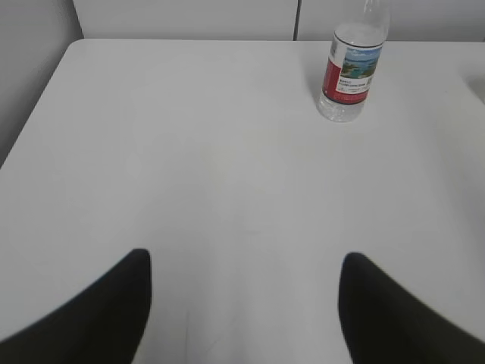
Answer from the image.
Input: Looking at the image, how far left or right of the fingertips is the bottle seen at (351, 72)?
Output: 14 cm right
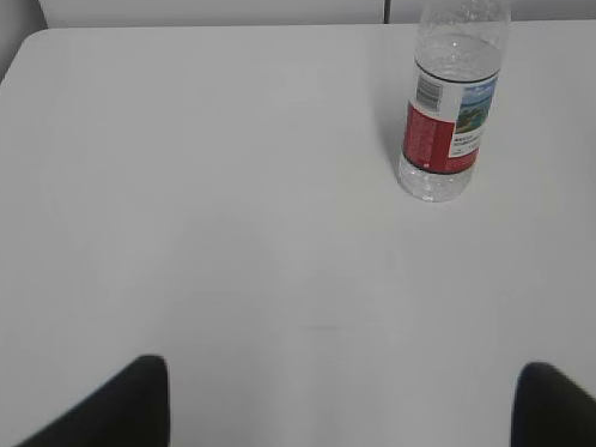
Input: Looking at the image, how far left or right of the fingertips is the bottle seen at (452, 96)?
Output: 8 cm right
